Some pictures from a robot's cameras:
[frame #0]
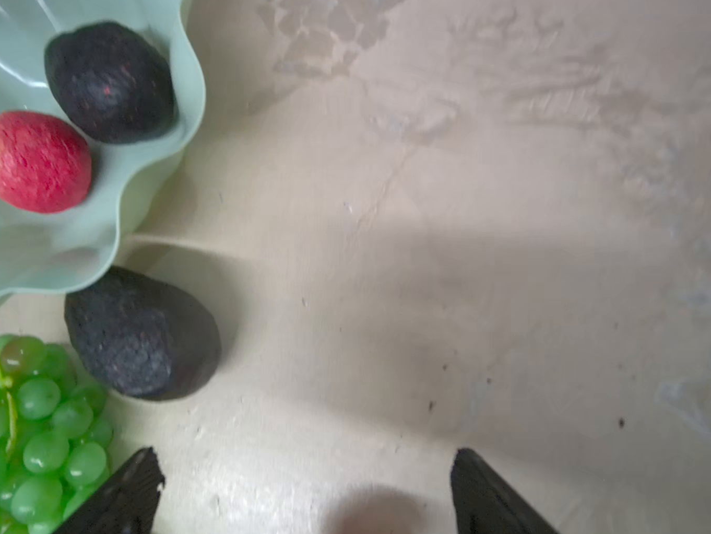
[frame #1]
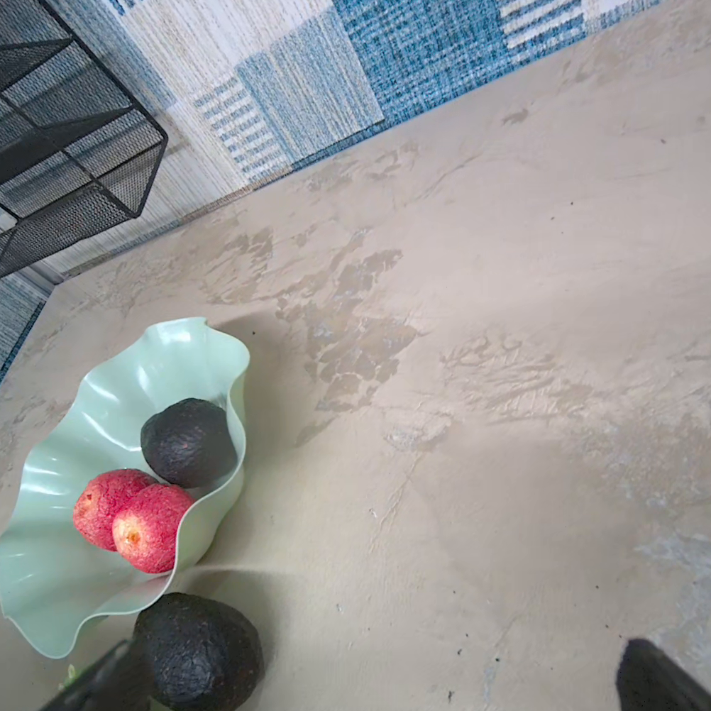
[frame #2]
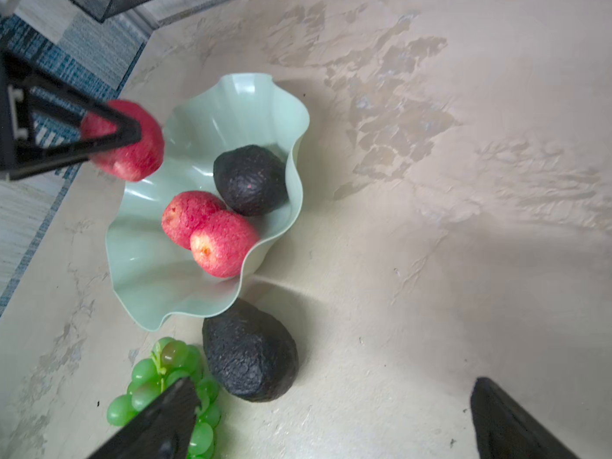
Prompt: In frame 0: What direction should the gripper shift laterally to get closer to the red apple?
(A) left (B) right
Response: A

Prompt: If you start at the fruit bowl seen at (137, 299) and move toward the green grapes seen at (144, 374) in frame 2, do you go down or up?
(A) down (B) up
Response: A

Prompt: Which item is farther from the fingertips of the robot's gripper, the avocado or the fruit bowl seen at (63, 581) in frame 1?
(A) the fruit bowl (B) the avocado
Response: A

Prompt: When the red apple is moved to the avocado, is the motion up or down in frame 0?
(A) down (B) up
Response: B

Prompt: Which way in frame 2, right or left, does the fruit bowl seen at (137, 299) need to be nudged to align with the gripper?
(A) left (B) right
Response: B

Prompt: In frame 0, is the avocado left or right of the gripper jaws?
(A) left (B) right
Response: A

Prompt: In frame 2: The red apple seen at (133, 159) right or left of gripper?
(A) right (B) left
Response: B

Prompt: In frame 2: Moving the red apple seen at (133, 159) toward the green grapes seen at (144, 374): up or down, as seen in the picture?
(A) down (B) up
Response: A

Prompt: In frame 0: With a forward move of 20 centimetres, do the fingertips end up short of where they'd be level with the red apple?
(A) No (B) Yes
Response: A

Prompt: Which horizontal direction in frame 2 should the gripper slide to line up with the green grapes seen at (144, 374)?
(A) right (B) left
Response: B

